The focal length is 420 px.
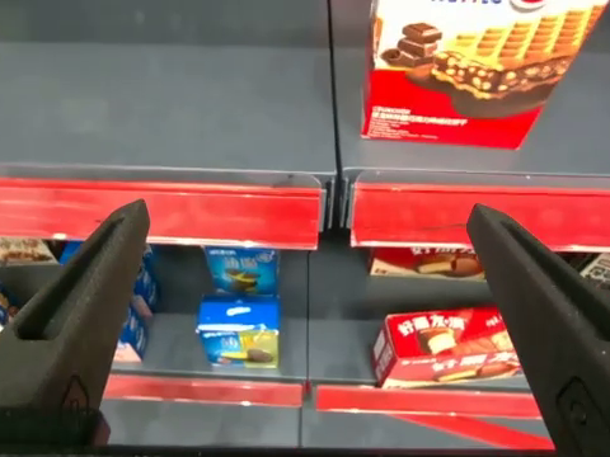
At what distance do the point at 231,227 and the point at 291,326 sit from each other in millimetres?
384

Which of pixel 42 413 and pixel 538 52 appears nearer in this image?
pixel 42 413

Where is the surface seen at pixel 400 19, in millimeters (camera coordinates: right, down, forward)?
(48, -105, 211)

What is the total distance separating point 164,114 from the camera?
27.7 cm

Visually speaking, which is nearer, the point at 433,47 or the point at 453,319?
the point at 433,47

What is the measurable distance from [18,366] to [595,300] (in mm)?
108

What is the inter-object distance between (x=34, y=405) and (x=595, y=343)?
97 millimetres

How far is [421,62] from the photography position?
226 millimetres

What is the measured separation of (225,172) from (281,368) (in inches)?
15.80

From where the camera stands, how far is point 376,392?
0.573 m

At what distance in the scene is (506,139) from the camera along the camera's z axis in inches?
10.14

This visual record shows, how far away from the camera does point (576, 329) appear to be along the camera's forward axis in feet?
0.266

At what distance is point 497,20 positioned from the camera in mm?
207

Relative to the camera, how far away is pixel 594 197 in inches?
9.86

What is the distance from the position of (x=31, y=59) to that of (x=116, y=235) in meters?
0.311

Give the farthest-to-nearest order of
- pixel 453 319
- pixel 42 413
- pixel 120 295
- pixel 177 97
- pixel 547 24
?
pixel 453 319 > pixel 177 97 > pixel 547 24 > pixel 120 295 > pixel 42 413

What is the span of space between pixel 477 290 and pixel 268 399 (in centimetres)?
35.5

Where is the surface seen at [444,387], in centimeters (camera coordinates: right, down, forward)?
(18.8, 21.6, 57.2)

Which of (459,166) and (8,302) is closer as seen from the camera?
(459,166)

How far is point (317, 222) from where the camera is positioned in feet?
0.851

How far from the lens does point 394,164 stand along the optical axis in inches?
9.97

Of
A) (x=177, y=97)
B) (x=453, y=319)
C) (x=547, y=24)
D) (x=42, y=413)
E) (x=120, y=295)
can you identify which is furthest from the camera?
(x=453, y=319)

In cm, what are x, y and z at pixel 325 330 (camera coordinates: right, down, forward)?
(3.0, 15.0, 61.3)
